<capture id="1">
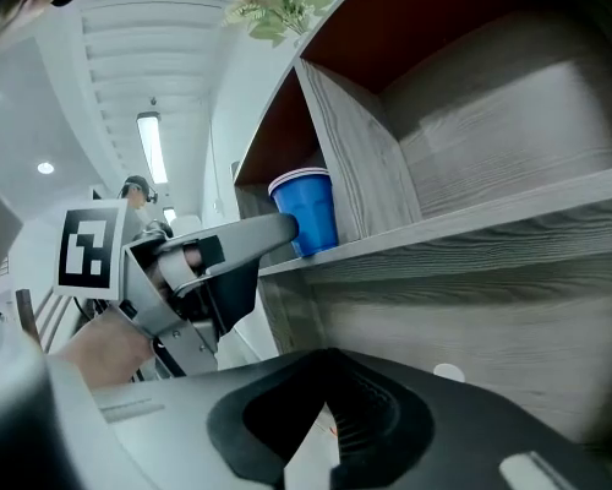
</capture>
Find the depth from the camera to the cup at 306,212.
18.0 cm.

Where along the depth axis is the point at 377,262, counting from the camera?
26.3 cm.

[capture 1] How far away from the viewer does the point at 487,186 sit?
13.6 cm.

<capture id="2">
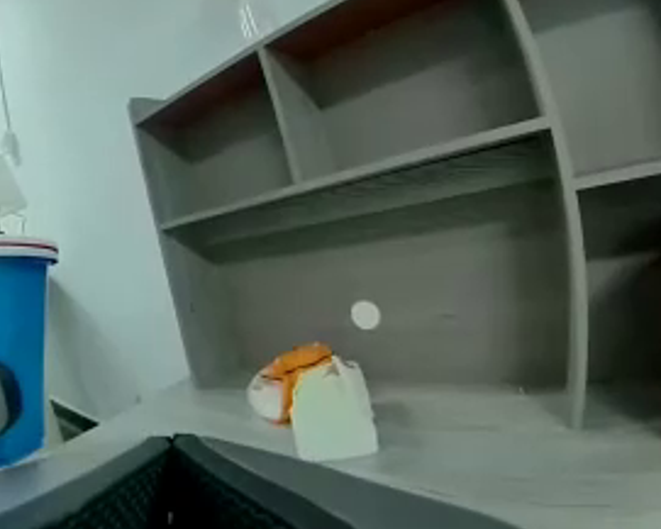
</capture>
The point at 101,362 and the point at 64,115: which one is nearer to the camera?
The point at 64,115.

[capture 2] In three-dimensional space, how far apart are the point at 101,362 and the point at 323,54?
118.2 cm.

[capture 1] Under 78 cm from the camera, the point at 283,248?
Yes.

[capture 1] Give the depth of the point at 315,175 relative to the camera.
17.8 cm.

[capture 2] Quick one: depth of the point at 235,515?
7.4 cm.

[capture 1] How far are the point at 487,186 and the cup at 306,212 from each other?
19.2 cm.

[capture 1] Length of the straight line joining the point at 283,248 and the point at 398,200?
30.6 cm.

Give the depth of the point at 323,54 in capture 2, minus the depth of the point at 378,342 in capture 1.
28.3 cm.

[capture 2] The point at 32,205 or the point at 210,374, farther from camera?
The point at 32,205.

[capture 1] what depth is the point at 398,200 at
17.8 cm.

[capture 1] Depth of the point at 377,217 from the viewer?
15.1 cm.

